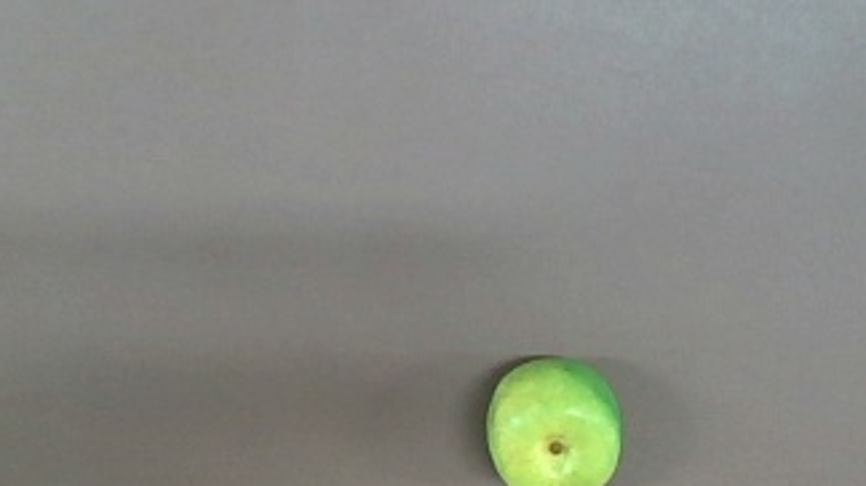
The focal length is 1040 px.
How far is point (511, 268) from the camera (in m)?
0.629
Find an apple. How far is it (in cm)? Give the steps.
Position in the image: (554, 420)
Endpoints: (487, 431), (618, 431)
Apparent span = 618 − 487 = 131 px
True span ≈ 7.3 cm
Distance = focal length × true span ÷ apparent span = 1040 × 7.3 ÷ 131 = 58.0 cm
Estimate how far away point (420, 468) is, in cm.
65.3
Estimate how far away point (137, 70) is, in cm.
62.1
